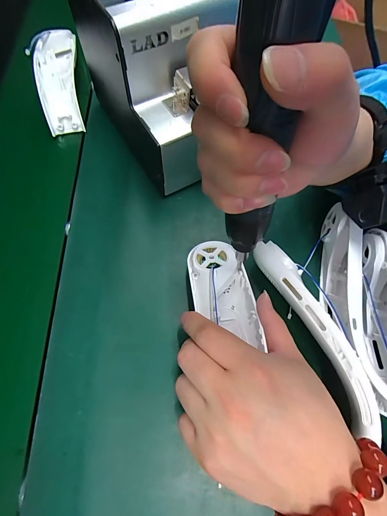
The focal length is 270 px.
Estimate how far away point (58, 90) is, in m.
0.335
